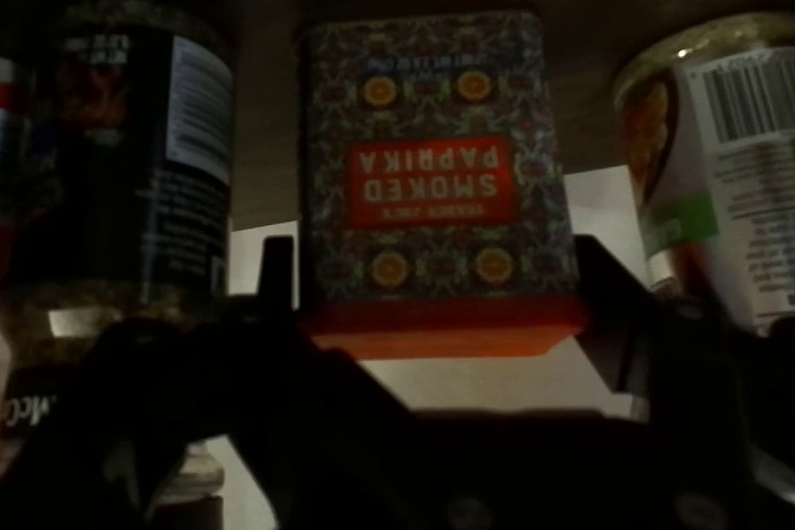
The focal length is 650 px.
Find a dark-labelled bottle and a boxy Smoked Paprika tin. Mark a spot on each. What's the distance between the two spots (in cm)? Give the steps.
Dark-labelled bottle: pixel (118, 176), depth ~ 14.0 cm
Boxy Smoked Paprika tin: pixel (430, 104), depth ~ 15.4 cm
Difference in the image plane ~ 7.2 cm
Depth difference = 15.4 - 14.0 = 1.4 cm
Distance = sqrt(difference in the image plane**2 + depth difference**2) = sqrt(7.2**2 + 1.4**2) = 7.3 cm
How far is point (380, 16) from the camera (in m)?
0.17
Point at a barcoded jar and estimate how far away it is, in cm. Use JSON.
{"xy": [760, 159], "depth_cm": 15.5}
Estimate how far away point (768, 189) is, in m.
0.15
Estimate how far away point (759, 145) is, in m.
0.16
